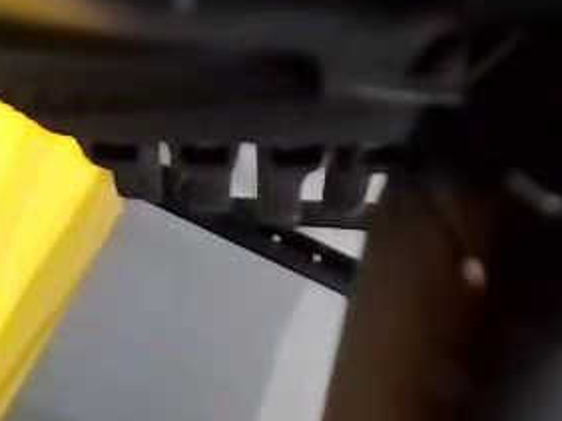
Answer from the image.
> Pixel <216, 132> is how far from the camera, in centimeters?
6.6
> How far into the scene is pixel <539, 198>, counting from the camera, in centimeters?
4.6
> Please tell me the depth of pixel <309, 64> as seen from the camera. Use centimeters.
5.4
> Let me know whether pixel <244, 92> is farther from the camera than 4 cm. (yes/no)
Yes.
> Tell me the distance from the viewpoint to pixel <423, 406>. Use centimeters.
5.2
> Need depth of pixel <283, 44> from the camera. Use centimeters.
5.2
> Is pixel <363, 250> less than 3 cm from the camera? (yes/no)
No.
